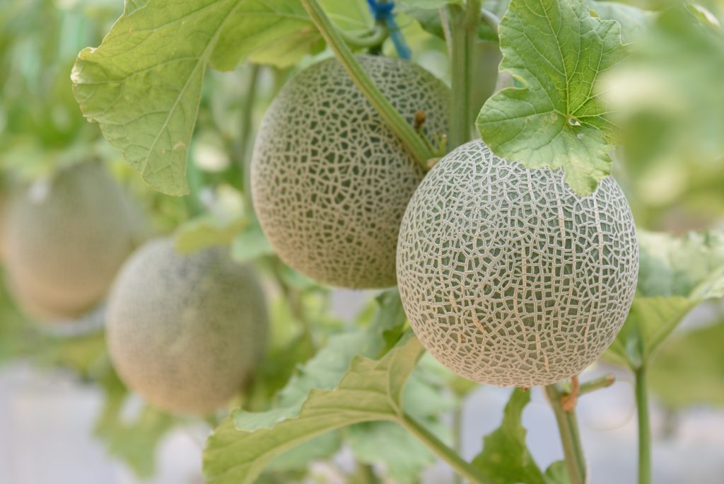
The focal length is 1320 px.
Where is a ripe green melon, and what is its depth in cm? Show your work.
Pixel: (515, 269)
Edges: (406, 214), (623, 321)
Size in the image = sqrt((623 - 406)**2 + (321 - 214)**2) = 242 px
Actual size ~ 13.8 cm
Depth = focal length * actual size / size in the image = 1320 * 13.8 / 242 = 75.3 cm
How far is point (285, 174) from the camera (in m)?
0.84
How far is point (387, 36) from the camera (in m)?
0.89
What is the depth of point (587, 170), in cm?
73.5
